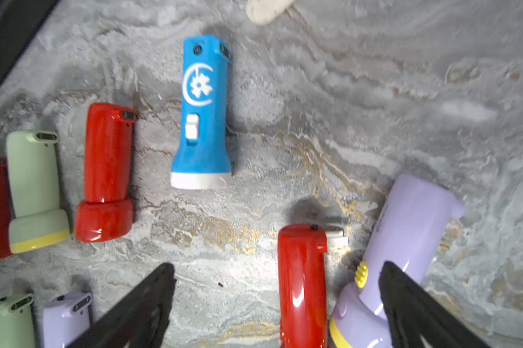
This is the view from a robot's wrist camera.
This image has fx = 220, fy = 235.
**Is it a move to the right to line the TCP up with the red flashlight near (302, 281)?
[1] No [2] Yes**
[2] Yes

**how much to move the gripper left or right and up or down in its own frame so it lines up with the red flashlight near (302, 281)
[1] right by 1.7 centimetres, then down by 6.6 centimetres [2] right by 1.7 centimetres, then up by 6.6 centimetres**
[1] right by 1.7 centimetres, then down by 6.6 centimetres

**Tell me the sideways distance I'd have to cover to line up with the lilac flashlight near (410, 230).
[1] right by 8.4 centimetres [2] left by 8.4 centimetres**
[1] right by 8.4 centimetres

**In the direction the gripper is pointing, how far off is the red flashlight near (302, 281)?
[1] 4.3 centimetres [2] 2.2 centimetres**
[1] 4.3 centimetres

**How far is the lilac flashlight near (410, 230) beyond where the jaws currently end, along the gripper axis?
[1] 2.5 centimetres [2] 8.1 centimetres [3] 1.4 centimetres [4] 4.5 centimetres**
[4] 4.5 centimetres

